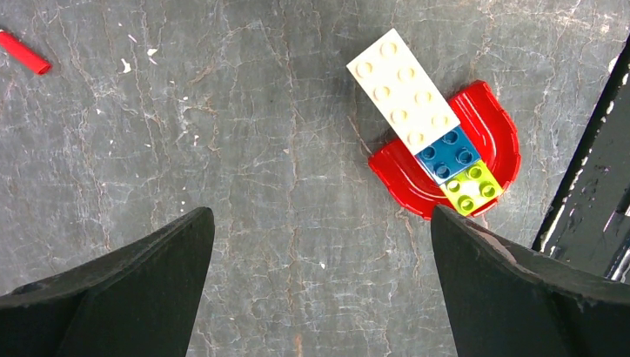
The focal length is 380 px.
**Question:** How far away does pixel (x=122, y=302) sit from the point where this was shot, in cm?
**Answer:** 8.4 cm

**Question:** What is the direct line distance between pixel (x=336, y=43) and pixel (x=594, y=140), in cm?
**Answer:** 20.4 cm

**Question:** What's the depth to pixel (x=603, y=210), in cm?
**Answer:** 28.5 cm

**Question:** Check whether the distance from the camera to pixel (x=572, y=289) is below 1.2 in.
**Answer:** no

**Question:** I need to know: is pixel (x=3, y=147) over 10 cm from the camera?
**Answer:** yes

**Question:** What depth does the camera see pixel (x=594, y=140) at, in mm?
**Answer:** 270 mm

